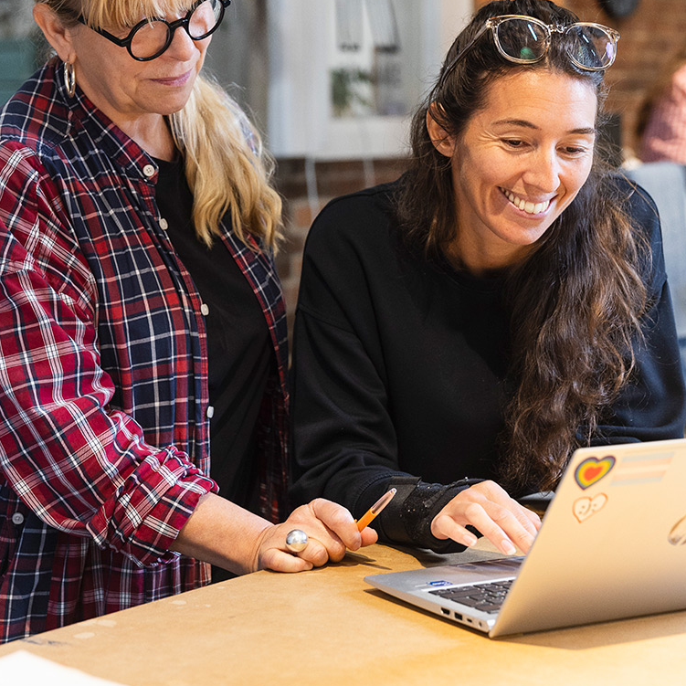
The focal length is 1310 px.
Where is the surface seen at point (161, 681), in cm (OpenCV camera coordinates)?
(-14, 27, 104)

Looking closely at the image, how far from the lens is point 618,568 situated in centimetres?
112

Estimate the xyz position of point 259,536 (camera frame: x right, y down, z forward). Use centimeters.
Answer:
(-9, 21, 142)

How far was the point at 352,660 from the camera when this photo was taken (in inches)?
42.9

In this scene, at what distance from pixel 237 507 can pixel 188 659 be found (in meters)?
0.38

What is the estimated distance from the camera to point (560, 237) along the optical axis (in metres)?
1.72

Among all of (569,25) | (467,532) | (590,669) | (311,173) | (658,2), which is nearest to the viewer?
(590,669)

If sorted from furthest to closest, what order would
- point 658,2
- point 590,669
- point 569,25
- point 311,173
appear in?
point 658,2
point 311,173
point 569,25
point 590,669

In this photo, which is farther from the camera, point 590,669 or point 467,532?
point 467,532

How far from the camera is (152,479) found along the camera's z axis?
4.79ft

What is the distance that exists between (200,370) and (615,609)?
2.20 ft

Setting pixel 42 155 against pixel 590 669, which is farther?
pixel 42 155

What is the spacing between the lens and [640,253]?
5.77 ft

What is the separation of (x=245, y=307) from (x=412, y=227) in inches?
9.7

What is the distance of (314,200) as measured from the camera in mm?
4689

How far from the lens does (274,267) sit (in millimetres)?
1814

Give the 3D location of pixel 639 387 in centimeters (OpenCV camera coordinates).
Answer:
(39, 6, 170)

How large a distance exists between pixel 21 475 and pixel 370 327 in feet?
1.54

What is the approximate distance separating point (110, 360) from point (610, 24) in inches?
202

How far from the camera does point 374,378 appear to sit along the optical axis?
1.67 meters

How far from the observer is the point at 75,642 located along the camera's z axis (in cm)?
114

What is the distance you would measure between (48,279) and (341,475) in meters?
0.41
